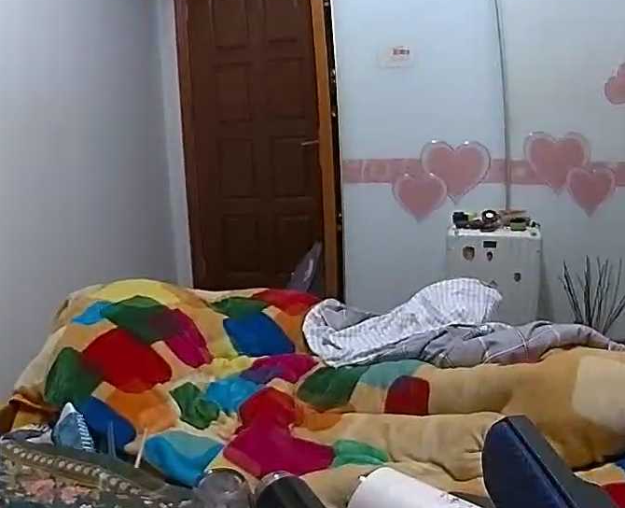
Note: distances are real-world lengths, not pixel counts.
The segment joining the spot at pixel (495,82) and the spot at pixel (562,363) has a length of 1.65 meters.
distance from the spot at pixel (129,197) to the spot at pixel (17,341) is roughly 1.08 meters
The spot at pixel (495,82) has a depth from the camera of 2.21 meters.
